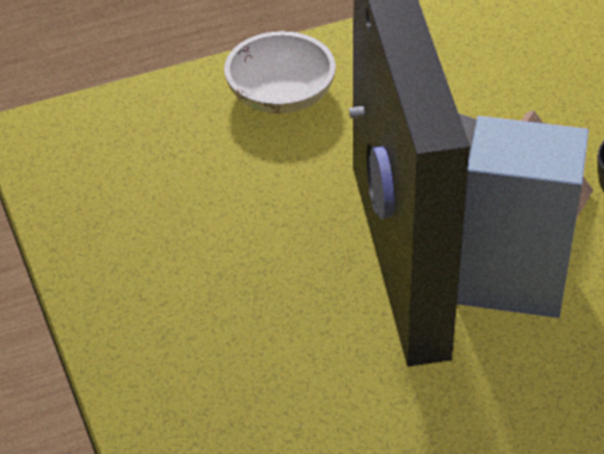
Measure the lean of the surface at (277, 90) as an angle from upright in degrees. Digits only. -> 90
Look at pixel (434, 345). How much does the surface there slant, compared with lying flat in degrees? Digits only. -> 90
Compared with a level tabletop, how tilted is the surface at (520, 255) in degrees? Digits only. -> 90
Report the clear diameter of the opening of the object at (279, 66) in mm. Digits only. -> 79
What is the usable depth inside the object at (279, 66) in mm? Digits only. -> 24
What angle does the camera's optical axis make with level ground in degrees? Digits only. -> 46
